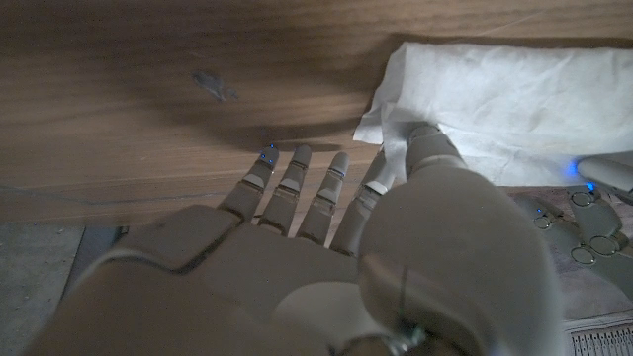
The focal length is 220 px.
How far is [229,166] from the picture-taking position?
0.202 metres

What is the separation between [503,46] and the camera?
0.089 m

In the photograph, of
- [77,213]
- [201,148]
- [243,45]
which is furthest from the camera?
[77,213]

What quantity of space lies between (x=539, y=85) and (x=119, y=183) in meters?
0.322

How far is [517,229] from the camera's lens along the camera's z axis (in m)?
0.051

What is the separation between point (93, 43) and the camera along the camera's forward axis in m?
0.077

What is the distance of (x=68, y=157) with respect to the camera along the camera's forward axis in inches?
6.14

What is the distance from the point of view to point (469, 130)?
0.369ft

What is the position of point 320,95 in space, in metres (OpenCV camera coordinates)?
(0.000, -0.044, 0.116)

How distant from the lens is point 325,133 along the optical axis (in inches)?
6.20

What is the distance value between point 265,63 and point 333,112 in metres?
0.051

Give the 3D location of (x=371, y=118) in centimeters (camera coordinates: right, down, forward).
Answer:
(2.9, -3.6, 12.8)

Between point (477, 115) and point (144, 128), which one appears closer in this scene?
point (477, 115)

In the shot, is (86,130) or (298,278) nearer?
(298,278)

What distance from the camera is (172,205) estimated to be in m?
0.326

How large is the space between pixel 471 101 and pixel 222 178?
0.217m

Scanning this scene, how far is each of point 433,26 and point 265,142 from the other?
11.8cm

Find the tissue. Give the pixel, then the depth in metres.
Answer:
(495, 99), 0.102 metres
